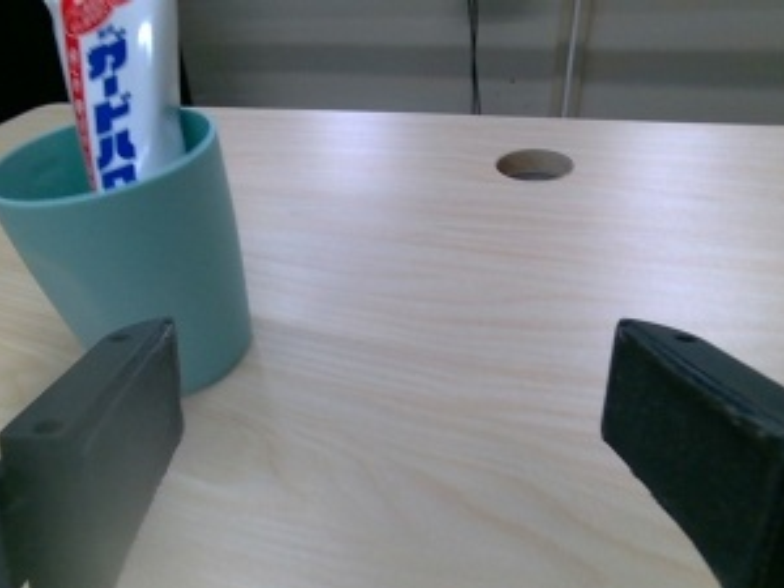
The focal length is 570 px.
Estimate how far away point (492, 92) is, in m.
1.380
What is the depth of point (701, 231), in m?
0.298
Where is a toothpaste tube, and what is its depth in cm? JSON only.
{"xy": [116, 32], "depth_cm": 21.0}
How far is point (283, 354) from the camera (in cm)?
26.2
